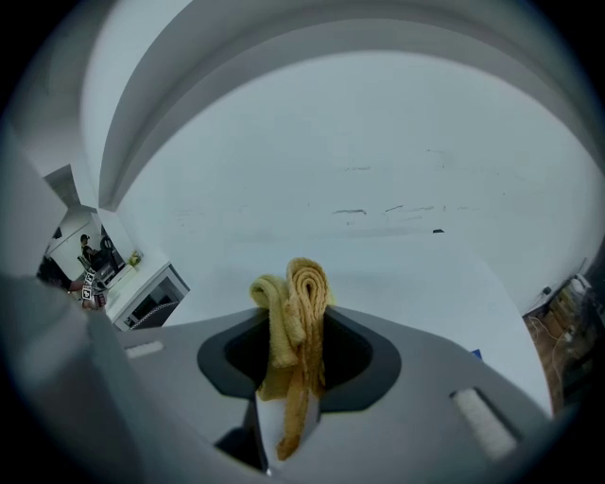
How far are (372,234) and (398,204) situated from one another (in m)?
0.096

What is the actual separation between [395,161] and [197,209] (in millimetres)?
626

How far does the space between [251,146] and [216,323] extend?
0.368 metres

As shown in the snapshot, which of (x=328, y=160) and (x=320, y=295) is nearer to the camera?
(x=320, y=295)

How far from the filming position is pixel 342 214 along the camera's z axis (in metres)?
0.333

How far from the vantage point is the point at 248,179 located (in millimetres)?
349

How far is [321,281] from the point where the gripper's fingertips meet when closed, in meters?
0.030

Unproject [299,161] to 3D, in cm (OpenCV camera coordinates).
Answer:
(-0.8, -17.3, 29.6)

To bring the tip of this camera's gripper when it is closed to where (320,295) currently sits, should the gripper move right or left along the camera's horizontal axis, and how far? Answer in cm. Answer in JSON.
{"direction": "right", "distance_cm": 2.0}

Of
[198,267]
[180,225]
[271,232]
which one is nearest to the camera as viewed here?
[271,232]

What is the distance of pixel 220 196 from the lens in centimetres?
39.8

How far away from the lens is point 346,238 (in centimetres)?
36.3

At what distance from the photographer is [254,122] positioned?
0.270 m

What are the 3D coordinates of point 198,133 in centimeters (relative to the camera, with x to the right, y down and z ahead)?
(-30.6, -30.8, 30.7)

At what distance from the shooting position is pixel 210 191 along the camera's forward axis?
0.400 metres

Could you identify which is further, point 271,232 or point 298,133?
point 271,232

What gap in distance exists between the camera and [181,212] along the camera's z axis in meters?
0.493

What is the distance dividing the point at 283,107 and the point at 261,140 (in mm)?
90

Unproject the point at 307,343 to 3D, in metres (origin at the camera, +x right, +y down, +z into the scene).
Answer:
(0.003, 0.071, 0.083)

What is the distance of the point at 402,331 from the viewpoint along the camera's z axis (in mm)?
61

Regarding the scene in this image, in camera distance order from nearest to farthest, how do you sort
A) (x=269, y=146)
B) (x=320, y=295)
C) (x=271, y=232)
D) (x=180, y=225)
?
(x=320, y=295), (x=269, y=146), (x=271, y=232), (x=180, y=225)

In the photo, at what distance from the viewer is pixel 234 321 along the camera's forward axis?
0.237 feet

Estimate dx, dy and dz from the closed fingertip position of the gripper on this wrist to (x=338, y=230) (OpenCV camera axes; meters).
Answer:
(0.099, -0.074, 0.251)

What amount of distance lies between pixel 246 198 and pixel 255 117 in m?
0.209

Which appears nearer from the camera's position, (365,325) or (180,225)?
(365,325)

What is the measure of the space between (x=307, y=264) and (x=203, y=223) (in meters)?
0.548

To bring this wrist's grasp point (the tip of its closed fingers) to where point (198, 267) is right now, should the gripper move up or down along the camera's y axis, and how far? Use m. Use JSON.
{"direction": "down", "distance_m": 0.113}
